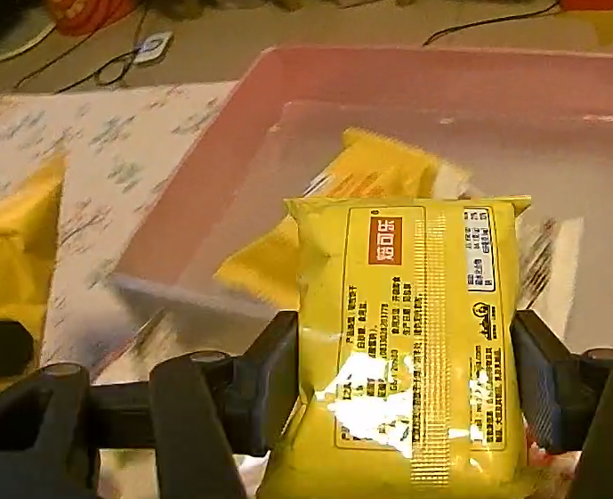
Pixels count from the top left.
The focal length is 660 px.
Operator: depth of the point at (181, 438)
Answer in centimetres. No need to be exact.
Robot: roughly 8 centimeters
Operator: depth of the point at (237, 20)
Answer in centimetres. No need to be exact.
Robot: roughly 124 centimeters
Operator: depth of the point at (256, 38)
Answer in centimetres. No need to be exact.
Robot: roughly 117 centimeters
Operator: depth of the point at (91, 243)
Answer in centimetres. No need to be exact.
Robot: roughly 41 centimeters
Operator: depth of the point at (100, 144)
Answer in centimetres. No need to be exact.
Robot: roughly 49 centimeters
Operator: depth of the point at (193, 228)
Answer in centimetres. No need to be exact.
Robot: roughly 37 centimeters
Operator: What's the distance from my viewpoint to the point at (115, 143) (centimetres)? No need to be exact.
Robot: roughly 48 centimeters
